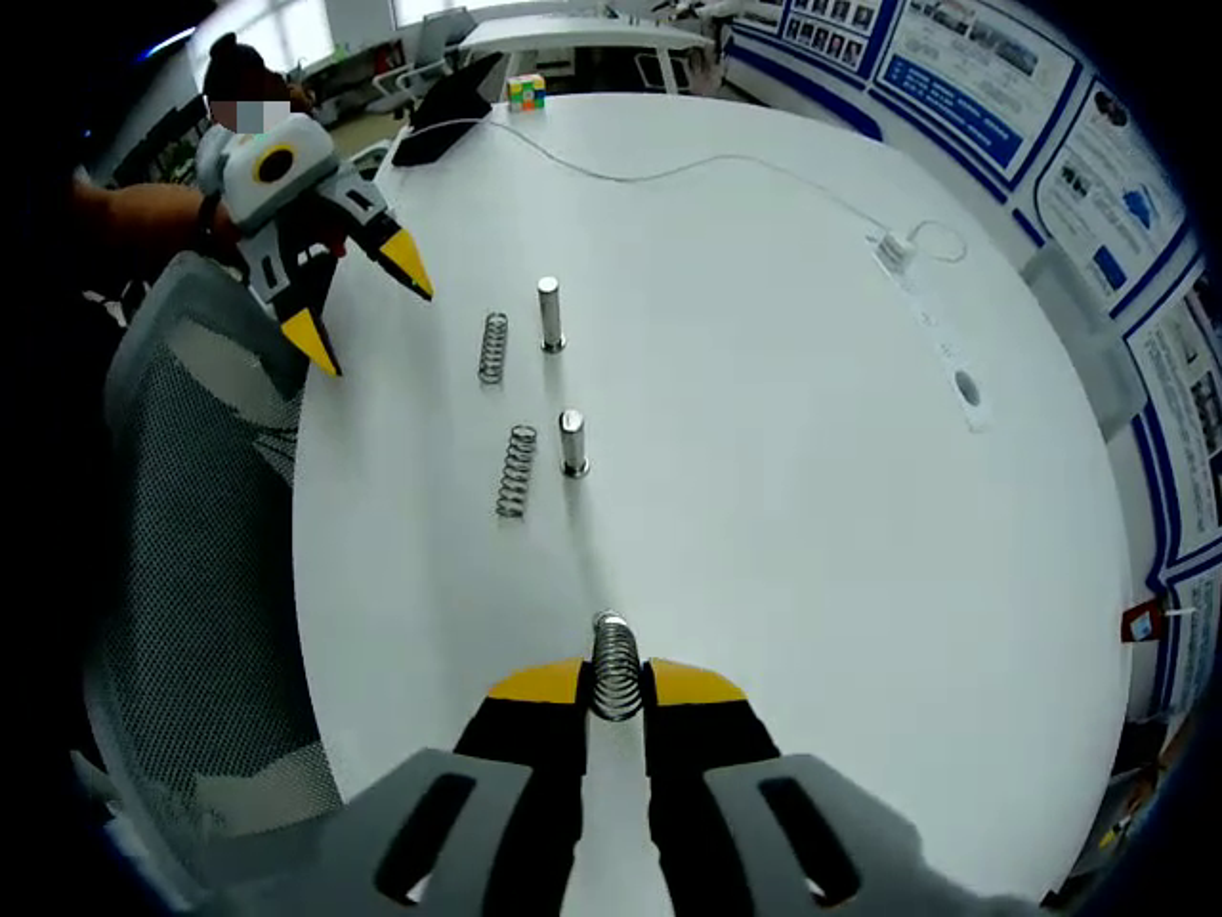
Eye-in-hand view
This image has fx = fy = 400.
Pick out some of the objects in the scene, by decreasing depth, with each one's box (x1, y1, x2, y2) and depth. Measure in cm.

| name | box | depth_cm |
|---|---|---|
| white desk | [294, 96, 1128, 915] | 25.2 |
| silver metal pin | [538, 277, 565, 353] | 20.8 |
| silver metal pin | [558, 409, 590, 478] | 18.0 |

